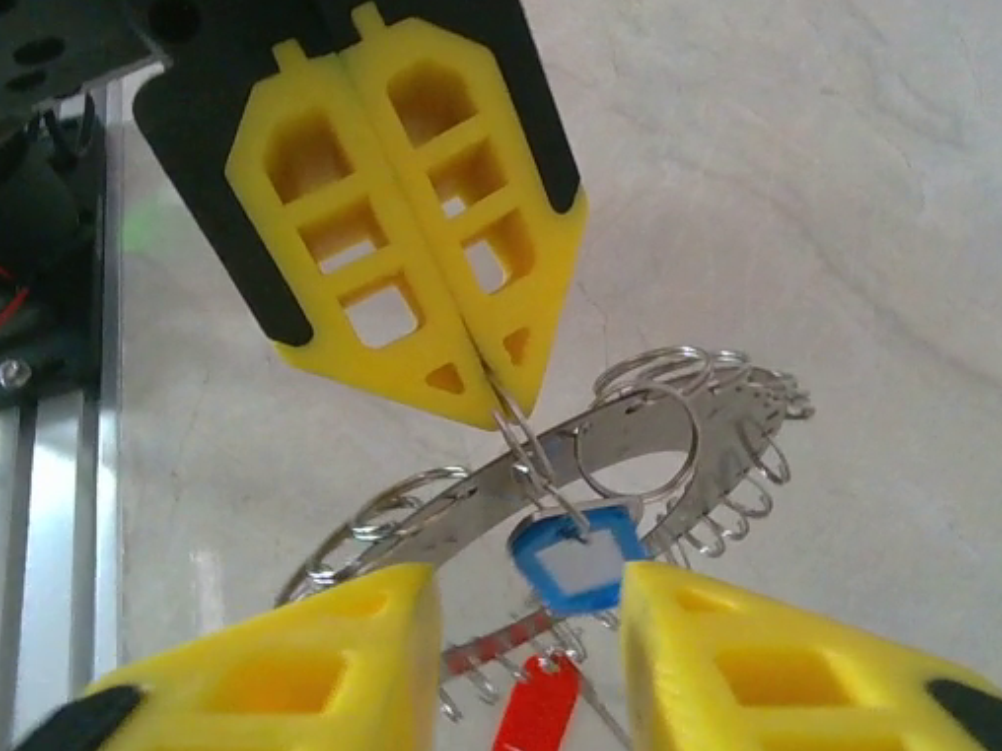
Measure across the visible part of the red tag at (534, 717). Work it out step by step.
Real size ≈ 2.3 cm
Endpoints: (506, 708), (567, 729)
Size in pixels = √((567 - 506)² + (729 - 708)²) = 65 px
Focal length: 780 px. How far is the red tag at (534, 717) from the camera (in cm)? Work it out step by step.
Depth = focal length · real size / size in pixels = 780 · 2.3 / 65 = 27.6 cm
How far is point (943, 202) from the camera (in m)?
0.410
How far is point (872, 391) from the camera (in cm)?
34.9
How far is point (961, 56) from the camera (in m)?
0.477
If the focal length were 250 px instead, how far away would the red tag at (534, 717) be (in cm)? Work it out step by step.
Depth = focal length · real size / size in pixels = 250 · 2.3 / 65 = 8.8 cm
